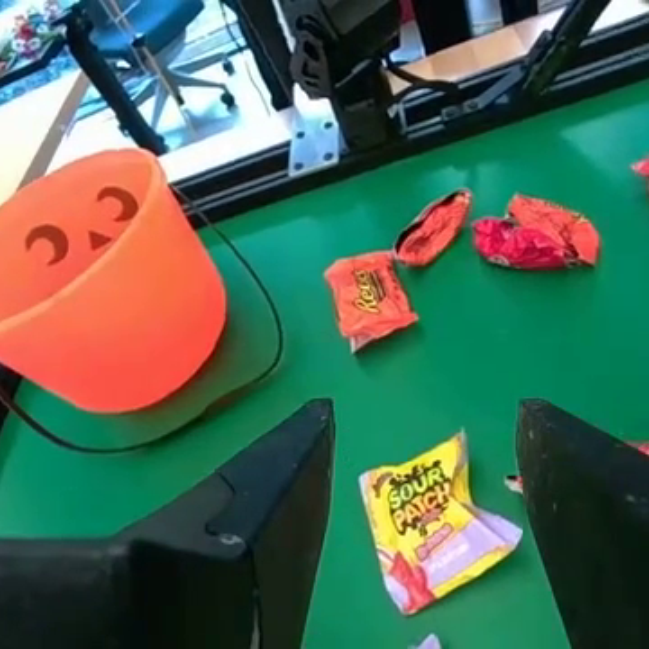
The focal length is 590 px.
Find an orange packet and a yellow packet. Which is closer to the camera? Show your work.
Orange packet: at (372, 303), depth ≈ 40.6 cm
Yellow packet: at (444, 539), depth ≈ 28.9 cm
Depths: 28.9 < 40.6
Closer: yellow packet
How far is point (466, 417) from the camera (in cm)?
34.6
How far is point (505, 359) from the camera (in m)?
0.361
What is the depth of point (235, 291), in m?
0.490
